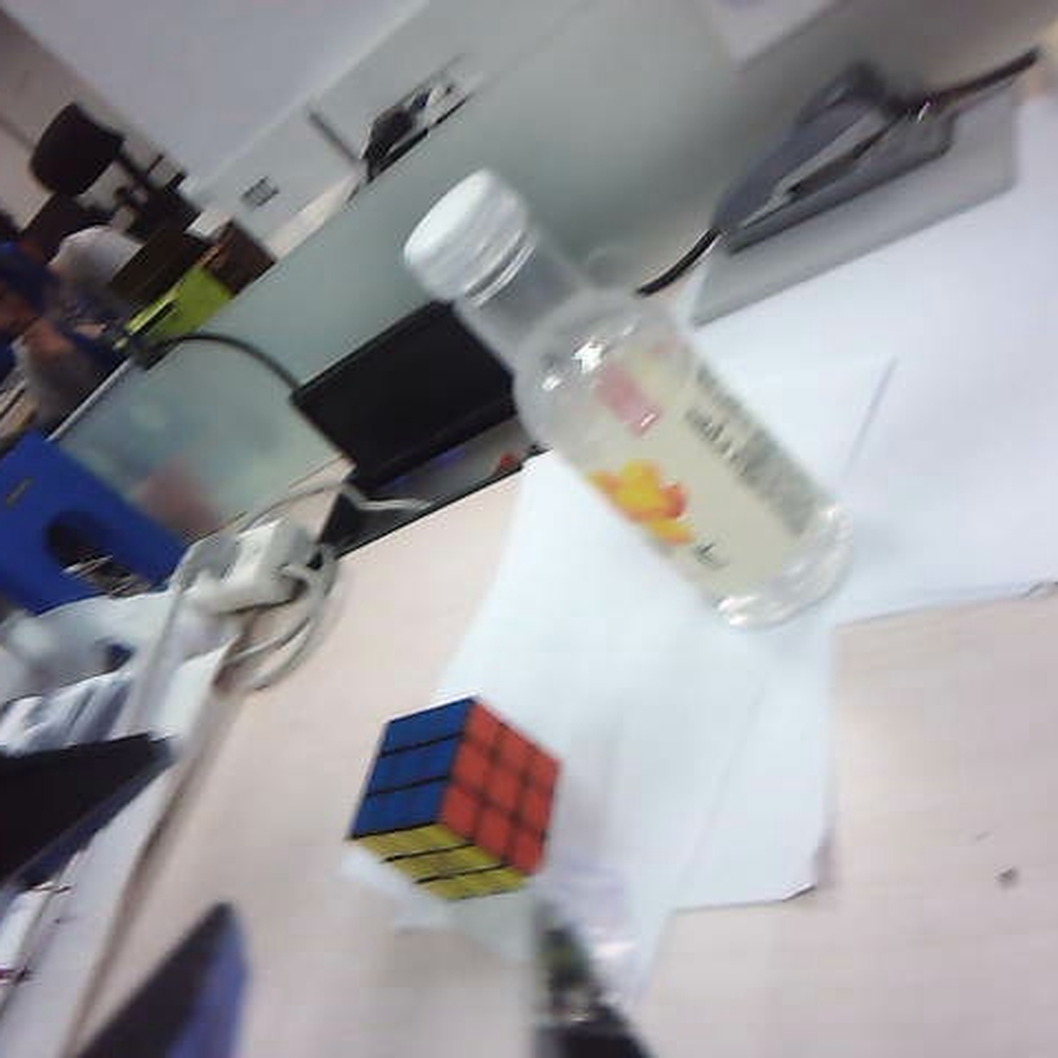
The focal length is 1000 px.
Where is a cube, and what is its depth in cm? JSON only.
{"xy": [457, 794], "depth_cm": 38.7}
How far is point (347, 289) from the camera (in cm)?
75.3
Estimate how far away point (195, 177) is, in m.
1.025
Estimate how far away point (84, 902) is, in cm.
65.1
